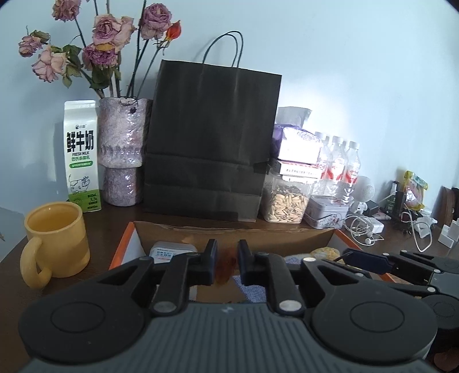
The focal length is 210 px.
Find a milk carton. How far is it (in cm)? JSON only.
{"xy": [82, 155], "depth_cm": 34.6}
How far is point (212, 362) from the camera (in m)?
0.038
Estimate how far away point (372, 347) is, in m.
0.034
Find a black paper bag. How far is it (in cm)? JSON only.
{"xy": [209, 149], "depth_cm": 43.0}
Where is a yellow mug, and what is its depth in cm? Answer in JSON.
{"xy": [54, 238], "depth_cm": 19.4}
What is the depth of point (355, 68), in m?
0.487
